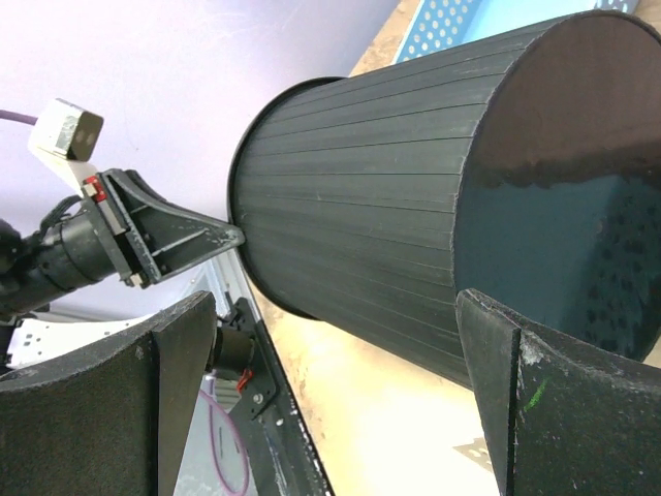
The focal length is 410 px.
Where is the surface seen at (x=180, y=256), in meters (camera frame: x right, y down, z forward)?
(-0.136, 0.003, 0.350)

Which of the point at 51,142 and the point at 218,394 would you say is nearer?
the point at 51,142

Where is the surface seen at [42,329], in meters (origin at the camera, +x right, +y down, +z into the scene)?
(-0.385, 0.099, 0.523)

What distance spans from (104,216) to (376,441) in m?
0.344

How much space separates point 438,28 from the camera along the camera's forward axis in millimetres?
480

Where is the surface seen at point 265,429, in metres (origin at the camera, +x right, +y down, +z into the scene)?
(-0.099, 0.242, 0.557)

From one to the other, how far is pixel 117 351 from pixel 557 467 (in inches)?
3.76

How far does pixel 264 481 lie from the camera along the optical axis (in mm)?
524

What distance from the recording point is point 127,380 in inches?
3.47

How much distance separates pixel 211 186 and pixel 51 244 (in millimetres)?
445

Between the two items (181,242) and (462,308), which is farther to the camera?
(181,242)

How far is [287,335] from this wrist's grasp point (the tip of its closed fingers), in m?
0.464

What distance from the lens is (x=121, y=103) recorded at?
2.013 feet

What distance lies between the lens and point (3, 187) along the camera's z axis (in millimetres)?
617

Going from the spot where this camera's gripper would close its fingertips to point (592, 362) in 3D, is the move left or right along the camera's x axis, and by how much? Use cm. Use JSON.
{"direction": "right", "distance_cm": 5.1}

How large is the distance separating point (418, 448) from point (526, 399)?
345 mm

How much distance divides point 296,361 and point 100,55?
0.514 metres

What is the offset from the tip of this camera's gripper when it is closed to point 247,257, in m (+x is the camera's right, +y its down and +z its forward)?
(-0.080, -0.012, 0.219)

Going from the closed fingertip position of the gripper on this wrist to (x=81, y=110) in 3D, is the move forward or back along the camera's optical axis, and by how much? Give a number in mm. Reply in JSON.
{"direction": "forward", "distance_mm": 163}

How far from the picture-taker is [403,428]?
418 mm

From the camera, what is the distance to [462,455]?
28.9 centimetres

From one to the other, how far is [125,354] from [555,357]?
0.300 ft

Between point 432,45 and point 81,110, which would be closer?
point 81,110

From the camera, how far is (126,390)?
0.088m

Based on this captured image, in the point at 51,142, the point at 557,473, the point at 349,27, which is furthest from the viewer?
the point at 349,27

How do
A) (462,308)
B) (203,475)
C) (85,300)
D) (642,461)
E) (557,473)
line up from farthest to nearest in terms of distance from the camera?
(85,300)
(203,475)
(462,308)
(557,473)
(642,461)

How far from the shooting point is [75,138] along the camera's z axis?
1.032ft
